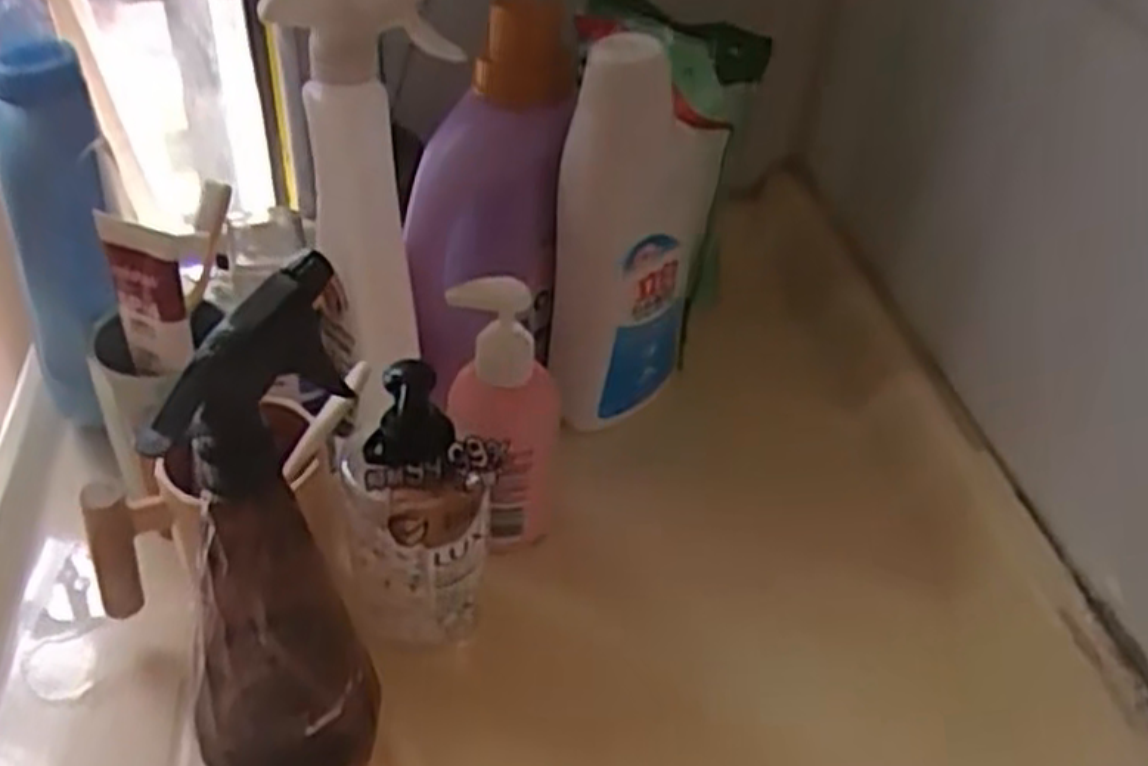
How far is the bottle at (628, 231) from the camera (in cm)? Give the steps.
Opposite edges: (664, 44), (576, 430)
Physical span ≈ 23.5 cm
Span in the image = √((664 − 576)² + (430 − 44)²) = 396 px
Focal length ≈ 1090 px
Depth = focal length × physical span / span in the image = 1090 × 23.5 / 396 = 64.7 cm
